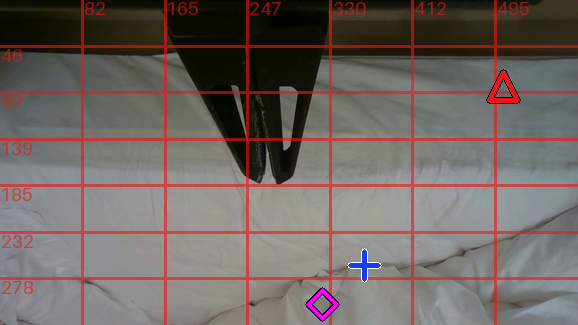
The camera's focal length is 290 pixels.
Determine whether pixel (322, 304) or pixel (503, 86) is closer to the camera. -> pixel (503, 86)
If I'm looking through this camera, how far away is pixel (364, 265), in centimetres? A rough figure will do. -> 58 centimetres
